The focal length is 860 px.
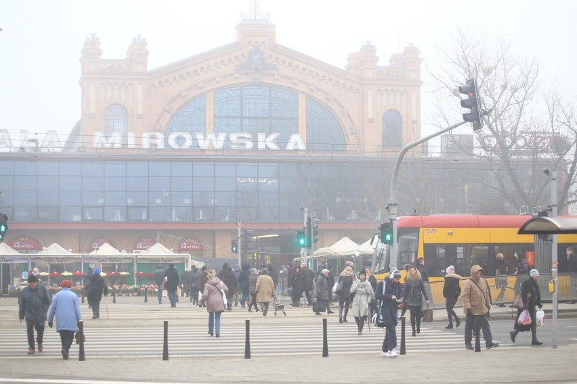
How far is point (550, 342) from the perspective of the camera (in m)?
19.7

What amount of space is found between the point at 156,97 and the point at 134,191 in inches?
389

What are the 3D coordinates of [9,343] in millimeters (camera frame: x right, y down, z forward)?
(-6669, 3613, 20484)

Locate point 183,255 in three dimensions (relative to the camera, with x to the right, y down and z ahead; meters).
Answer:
(-5.69, 3.46, 46.34)

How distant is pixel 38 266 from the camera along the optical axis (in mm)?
45625

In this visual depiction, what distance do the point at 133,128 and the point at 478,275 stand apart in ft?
186

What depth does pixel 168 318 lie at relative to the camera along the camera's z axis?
94.1 ft

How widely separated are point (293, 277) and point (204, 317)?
5.74 metres

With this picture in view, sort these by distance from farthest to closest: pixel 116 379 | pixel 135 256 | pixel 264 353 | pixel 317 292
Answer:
pixel 135 256
pixel 317 292
pixel 264 353
pixel 116 379

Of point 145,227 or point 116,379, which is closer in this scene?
point 116,379

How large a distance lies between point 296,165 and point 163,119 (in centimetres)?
1235

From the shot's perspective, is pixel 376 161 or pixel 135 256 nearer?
pixel 135 256

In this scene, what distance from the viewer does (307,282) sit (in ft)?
108

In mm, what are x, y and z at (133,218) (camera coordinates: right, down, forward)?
(-11943, 2056, 65938)

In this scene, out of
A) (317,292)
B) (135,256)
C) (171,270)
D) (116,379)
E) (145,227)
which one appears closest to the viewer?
(116,379)

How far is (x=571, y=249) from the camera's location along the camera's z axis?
97.2 ft

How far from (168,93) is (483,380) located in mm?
61362

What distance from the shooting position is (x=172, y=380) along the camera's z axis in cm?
1359

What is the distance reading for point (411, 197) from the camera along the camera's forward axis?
52.9m

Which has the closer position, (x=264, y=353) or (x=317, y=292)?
(x=264, y=353)

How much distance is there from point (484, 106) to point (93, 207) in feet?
110

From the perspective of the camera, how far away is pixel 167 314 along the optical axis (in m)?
31.4

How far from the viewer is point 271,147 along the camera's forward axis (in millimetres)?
69375
